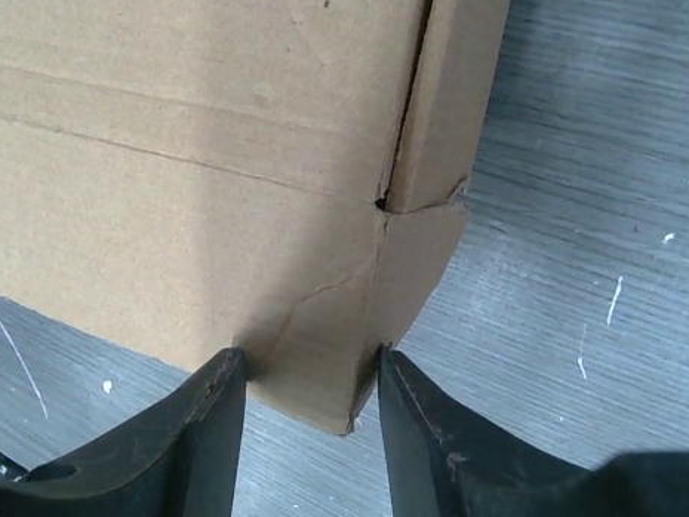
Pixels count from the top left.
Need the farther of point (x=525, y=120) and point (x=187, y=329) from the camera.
Point (x=525, y=120)

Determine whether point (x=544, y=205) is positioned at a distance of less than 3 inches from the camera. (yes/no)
No

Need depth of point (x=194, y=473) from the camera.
3.4 inches

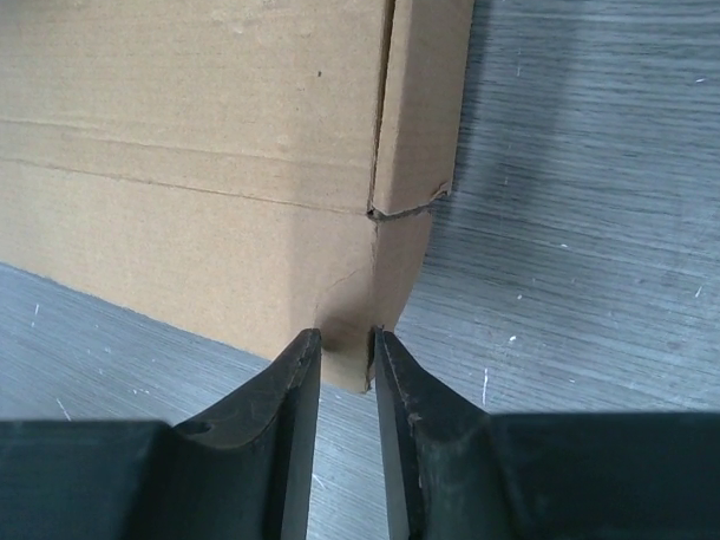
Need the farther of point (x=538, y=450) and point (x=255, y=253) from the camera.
Point (x=255, y=253)

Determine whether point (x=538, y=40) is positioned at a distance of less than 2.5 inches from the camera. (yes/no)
No

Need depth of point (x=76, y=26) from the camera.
6.3 inches

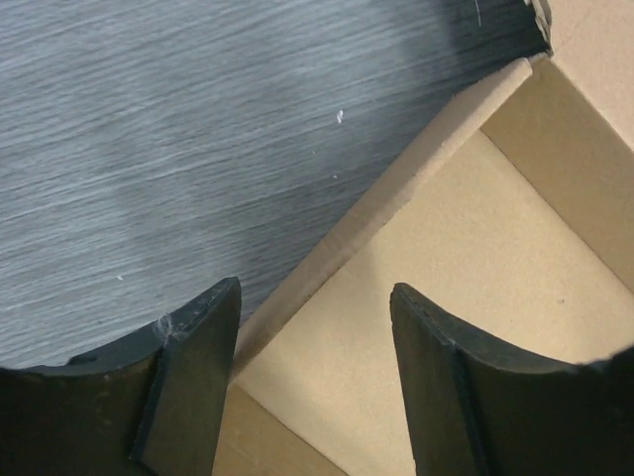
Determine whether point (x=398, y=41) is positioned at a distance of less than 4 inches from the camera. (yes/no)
No

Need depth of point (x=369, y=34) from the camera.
7.1 inches

